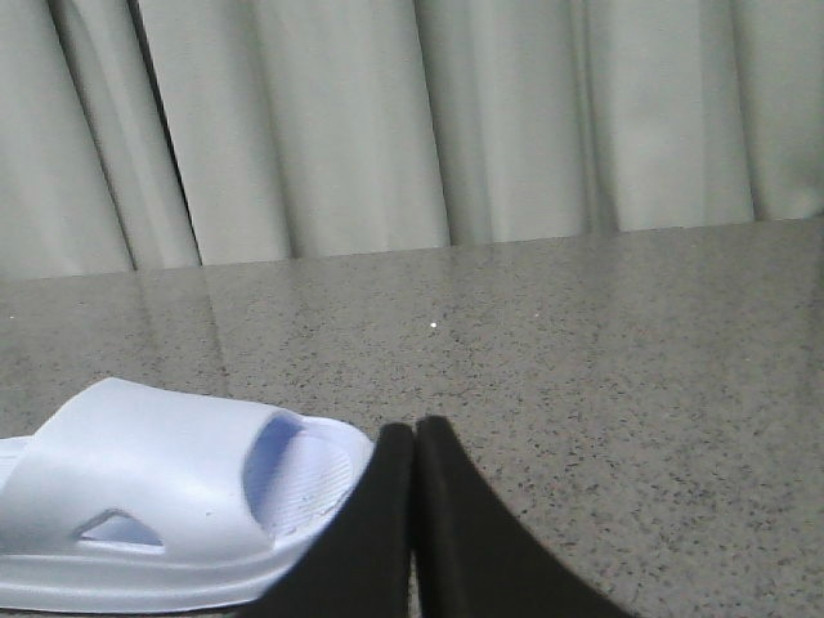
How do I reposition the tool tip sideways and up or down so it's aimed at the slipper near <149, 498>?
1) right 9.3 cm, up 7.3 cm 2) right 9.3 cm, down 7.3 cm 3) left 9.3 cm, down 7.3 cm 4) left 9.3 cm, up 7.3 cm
3
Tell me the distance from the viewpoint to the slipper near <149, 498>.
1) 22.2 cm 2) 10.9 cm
1
